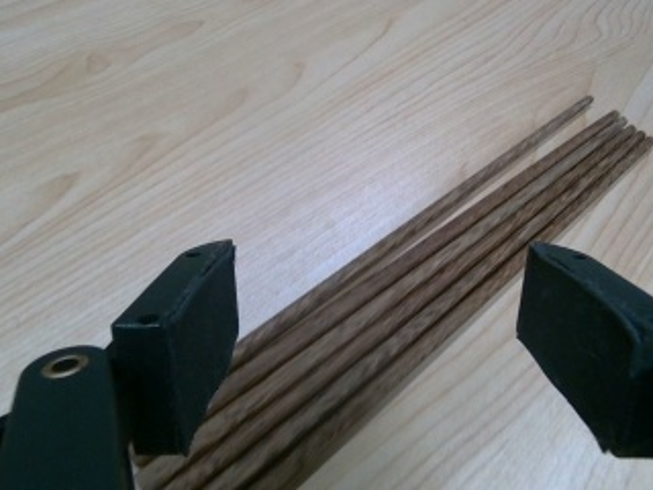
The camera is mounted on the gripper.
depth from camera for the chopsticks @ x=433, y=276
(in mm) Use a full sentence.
From the viewpoint of this photo, the chopsticks @ x=433, y=276 are 161 millimeters away.
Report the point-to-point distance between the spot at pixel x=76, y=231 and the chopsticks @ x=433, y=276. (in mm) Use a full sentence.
Measured in 3D, the distance from the spot at pixel x=76, y=231 to the chopsticks @ x=433, y=276 is 134 millimeters.
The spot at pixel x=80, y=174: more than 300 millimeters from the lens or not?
no
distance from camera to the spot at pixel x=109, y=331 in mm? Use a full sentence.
The spot at pixel x=109, y=331 lies at roughly 148 millimeters from the camera.
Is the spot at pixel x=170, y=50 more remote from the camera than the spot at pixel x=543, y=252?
yes
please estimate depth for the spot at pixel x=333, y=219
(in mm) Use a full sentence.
From where the picture was taken, the spot at pixel x=333, y=219 is about 176 millimeters away.
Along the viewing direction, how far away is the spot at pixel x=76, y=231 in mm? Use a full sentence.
In camera coordinates, the spot at pixel x=76, y=231 has a depth of 167 millimeters.
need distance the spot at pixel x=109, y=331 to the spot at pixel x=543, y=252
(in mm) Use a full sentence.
The segment joining the spot at pixel x=109, y=331 and the spot at pixel x=543, y=252 has a length of 134 millimeters.
